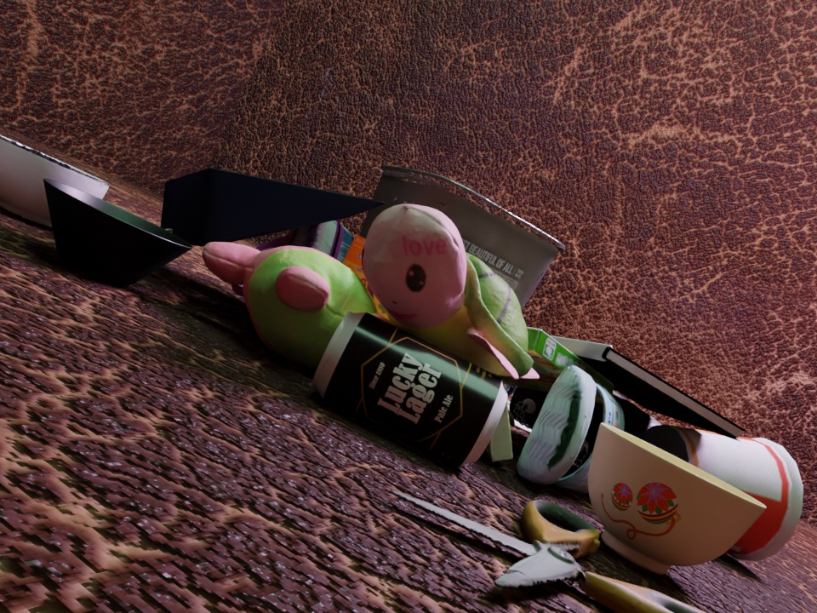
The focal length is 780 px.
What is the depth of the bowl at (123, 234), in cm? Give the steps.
Edge pixels: (44, 179), (190, 249)
Physical span ≈ 13.0 cm
Apparent span = √((190 - 44)² + (249 - 179)²) = 162 px
Depth = focal length · physical span / apparent span = 780 · 13.0 / 162 = 62.6 cm
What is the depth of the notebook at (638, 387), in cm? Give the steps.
Edge pixels: (573, 339), (732, 438)
Physical span ≈ 19.1 cm
Apparent span = √((732 - 573)² + (438 - 339)²) = 187 px
Depth = focal length · physical span / apparent span = 780 · 19.1 / 187 = 79.7 cm
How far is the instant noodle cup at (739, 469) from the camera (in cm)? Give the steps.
Edge pixels: (661, 424), (765, 559)
Physical span ≈ 16.9 cm
Apparent span = √((765 - 661)² + (559 - 424)²) = 170 px
Depth = focal length · physical span / apparent span = 780 · 16.9 / 170 = 77.5 cm
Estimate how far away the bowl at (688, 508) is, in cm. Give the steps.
Edge pixels: (599, 426), (765, 510)
Physical span ≈ 13.0 cm
Apparent span = √((765 - 599)² + (510 - 426)²) = 186 px
Depth = focal length · physical span / apparent span = 780 · 13.0 / 186 = 54.5 cm
